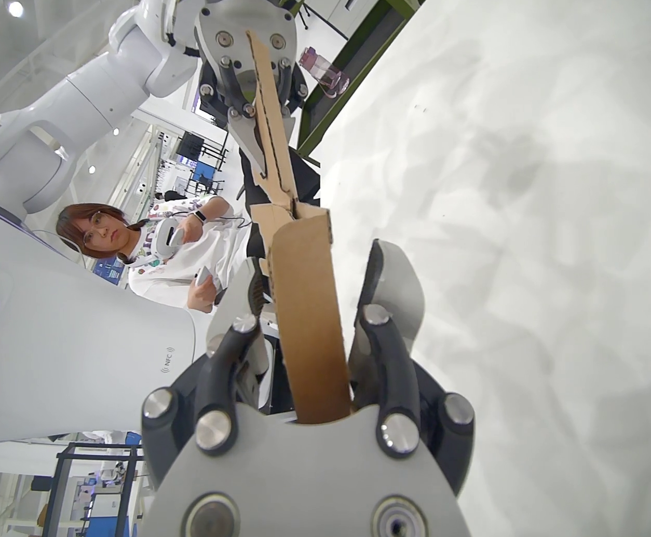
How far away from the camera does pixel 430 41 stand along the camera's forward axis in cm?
31.1

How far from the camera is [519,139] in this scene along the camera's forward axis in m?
0.205

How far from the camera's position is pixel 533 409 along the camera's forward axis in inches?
6.46

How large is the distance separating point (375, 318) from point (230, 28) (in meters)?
0.216

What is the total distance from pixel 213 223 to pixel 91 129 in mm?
627

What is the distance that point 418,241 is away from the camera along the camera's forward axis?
0.926 feet

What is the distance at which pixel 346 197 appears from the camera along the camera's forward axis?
42.9 centimetres

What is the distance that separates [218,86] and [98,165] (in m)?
6.071

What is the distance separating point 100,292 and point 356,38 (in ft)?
3.589

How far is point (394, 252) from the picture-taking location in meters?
0.101

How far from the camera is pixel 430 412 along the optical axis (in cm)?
7.1

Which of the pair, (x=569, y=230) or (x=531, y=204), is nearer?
(x=569, y=230)

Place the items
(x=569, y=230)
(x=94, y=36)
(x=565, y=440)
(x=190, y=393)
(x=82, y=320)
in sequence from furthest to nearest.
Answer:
(x=94, y=36) > (x=82, y=320) > (x=569, y=230) > (x=565, y=440) > (x=190, y=393)

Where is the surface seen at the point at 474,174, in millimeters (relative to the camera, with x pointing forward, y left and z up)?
(237, -147, 94)

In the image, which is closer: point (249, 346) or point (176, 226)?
point (249, 346)

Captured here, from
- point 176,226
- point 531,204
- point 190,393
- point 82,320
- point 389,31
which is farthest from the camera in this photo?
point 176,226

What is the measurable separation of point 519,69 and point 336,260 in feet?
1.042

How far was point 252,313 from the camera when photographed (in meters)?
0.097

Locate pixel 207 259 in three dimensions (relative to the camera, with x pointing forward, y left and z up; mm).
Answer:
(882, 434, 35)

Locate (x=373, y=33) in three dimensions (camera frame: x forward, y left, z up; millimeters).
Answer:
(780, -168, 818)

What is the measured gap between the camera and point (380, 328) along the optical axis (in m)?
0.085

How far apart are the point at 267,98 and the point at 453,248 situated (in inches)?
8.25

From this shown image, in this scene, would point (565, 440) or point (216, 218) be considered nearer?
point (565, 440)
